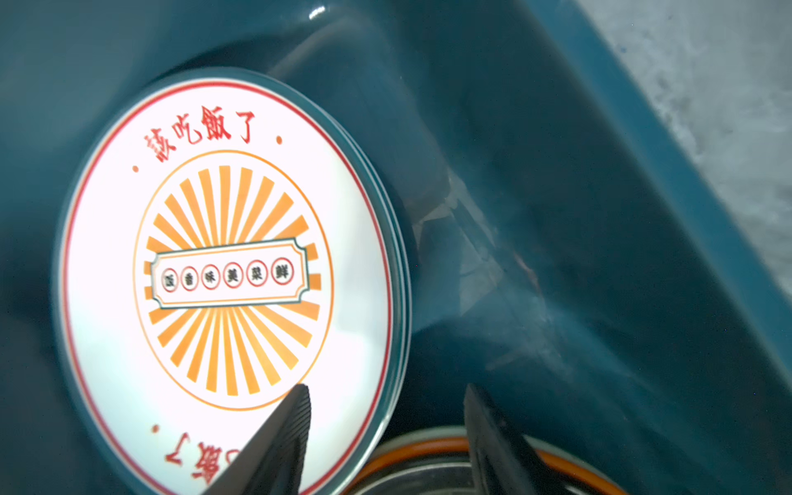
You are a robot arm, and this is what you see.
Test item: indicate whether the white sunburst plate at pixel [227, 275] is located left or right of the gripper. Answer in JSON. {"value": "left"}
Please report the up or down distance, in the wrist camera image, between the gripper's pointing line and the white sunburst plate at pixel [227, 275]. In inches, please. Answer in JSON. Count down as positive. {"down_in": -0.6}
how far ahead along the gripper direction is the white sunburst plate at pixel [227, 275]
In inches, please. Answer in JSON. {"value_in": 1.9}
